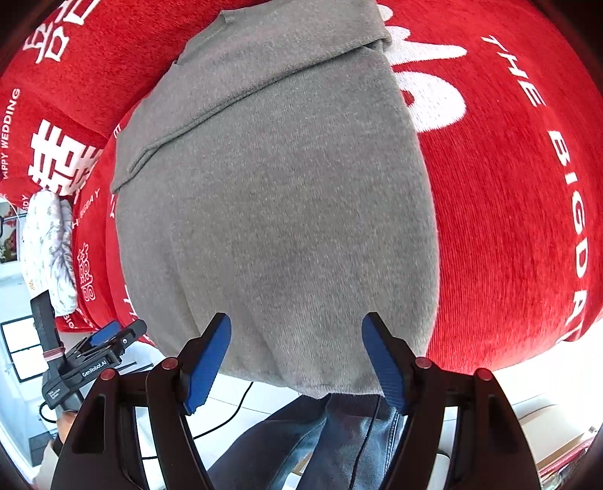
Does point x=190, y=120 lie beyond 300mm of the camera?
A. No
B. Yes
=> A. No
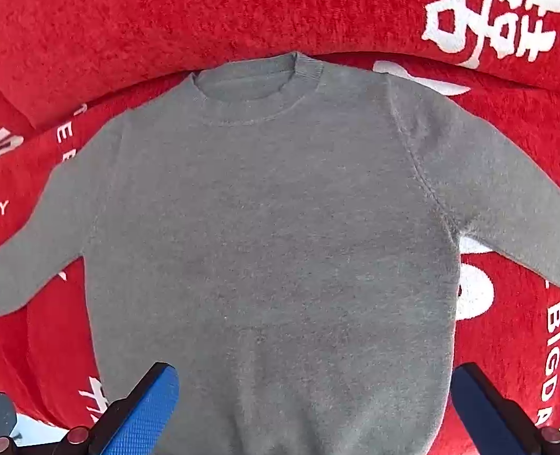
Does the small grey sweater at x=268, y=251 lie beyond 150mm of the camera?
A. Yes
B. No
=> A. Yes
